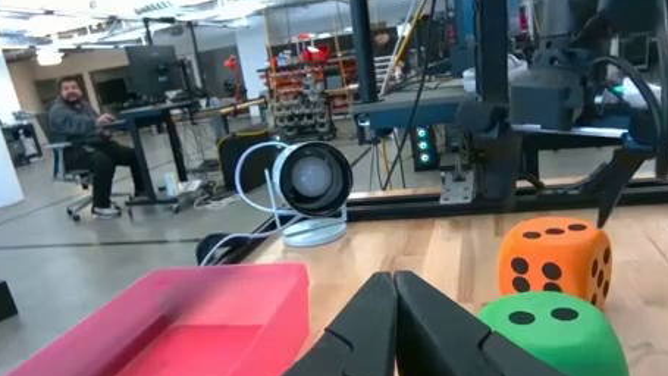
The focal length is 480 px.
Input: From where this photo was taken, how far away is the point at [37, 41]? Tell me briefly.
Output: Roughly 5.42 m.
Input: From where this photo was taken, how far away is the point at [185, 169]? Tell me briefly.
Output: Roughly 4.92 m.
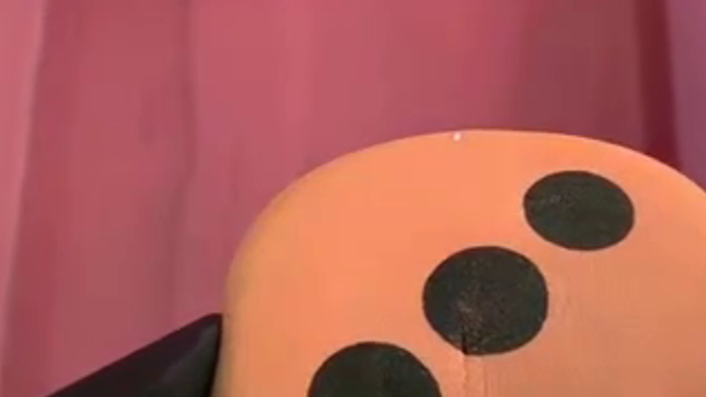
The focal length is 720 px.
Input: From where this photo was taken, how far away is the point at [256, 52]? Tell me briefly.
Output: Roughly 0.21 m.
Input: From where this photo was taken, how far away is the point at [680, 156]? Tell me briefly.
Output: Roughly 0.18 m.
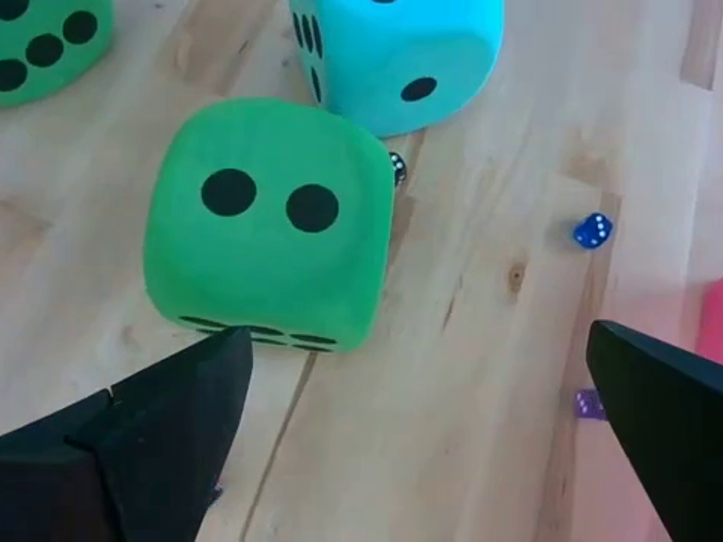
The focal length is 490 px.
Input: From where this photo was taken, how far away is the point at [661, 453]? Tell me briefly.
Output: Roughly 0.08 m.
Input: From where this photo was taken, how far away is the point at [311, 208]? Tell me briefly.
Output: Roughly 0.16 m.
